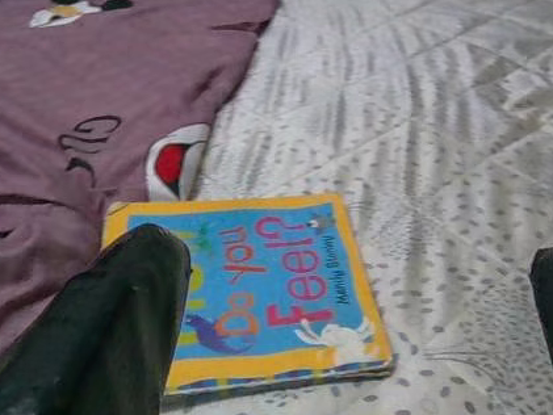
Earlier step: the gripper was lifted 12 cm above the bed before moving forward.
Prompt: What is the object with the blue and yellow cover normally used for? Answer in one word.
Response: Reading

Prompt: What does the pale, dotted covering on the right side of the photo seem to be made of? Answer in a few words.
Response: Quilted fabric

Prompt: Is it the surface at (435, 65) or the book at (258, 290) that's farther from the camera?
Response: surface at (435, 65)

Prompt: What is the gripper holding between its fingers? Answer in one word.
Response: Nothing

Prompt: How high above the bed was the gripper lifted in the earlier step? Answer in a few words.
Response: 12 cm

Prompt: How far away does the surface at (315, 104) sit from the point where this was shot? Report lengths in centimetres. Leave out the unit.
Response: 57.7

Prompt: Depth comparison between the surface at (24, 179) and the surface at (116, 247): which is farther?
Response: surface at (24, 179)

